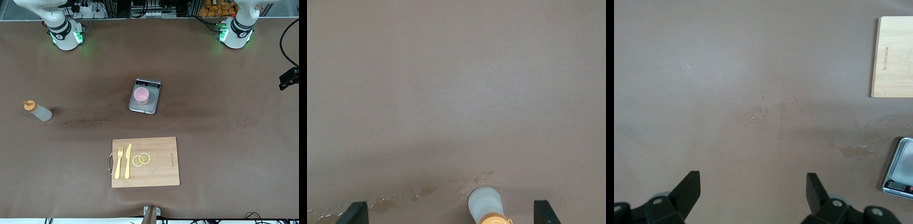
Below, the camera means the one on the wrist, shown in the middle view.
| fingertip offset to the sauce bottle seen at 488,215 | 1.7 in to the right, 6.1 in down and 10.7 in forward |
